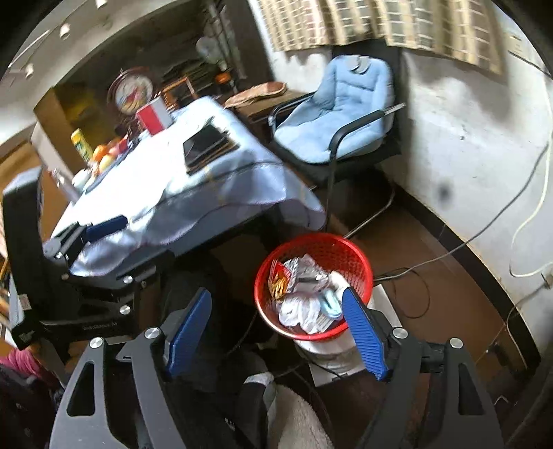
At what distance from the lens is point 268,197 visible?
0.30 m

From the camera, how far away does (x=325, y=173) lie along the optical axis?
0.68 metres

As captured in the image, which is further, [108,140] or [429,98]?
[108,140]

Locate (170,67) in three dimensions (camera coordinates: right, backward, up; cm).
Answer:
(-201.5, -267.2, 312.5)

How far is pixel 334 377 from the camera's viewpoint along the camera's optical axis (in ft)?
1.82

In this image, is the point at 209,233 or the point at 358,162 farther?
the point at 358,162

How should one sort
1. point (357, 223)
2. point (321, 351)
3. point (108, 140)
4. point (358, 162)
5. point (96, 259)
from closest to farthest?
point (96, 259) < point (321, 351) < point (358, 162) < point (357, 223) < point (108, 140)

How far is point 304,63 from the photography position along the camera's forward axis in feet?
3.23

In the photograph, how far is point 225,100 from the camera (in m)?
1.52

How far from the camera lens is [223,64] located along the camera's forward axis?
1868 mm

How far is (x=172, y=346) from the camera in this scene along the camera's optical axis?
6.3cm

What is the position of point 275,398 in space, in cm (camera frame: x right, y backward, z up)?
(-0.3, -27.0, -26.8)

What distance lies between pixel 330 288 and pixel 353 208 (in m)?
0.75

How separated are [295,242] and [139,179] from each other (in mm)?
353

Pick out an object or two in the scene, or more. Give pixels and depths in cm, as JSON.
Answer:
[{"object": "blue face mask", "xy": [330, 304], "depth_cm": 34.7}]

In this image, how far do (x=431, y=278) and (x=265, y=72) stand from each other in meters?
1.91

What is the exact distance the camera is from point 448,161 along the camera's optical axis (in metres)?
0.55

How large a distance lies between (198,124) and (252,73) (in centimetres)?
149.2
